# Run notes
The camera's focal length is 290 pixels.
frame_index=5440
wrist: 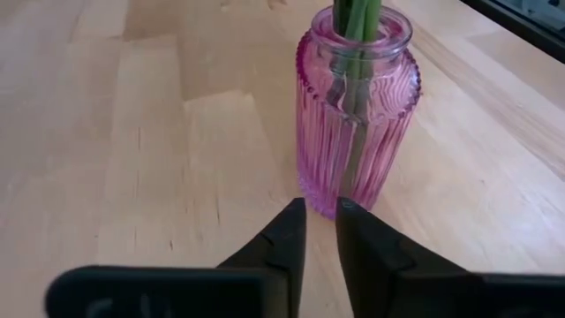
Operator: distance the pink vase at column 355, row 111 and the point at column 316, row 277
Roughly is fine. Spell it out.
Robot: seventy-four millimetres
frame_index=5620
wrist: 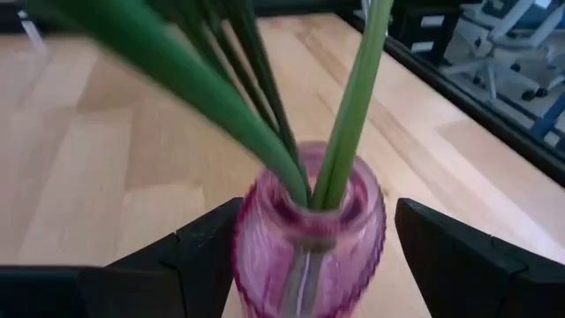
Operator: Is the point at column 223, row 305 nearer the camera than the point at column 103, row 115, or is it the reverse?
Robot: the point at column 223, row 305
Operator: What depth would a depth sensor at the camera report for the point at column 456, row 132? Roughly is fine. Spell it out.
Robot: two hundred thirty-five millimetres
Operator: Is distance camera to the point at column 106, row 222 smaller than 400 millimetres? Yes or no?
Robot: yes
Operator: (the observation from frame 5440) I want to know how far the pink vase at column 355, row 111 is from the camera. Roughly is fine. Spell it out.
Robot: ninety-four millimetres
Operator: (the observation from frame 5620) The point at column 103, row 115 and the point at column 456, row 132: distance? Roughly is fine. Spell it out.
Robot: two hundred ninety-two millimetres
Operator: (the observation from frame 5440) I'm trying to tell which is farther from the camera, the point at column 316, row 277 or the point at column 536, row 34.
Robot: the point at column 536, row 34
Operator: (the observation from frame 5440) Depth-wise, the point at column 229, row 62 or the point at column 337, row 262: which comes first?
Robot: the point at column 337, row 262
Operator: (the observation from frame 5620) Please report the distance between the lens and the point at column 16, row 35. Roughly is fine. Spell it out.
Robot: three hundred forty-five millimetres
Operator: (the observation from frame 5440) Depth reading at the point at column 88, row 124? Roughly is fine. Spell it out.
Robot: one hundred eighty-seven millimetres
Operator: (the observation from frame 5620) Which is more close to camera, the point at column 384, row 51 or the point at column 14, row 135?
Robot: the point at column 14, row 135
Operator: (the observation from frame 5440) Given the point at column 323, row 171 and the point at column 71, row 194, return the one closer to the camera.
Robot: the point at column 323, row 171
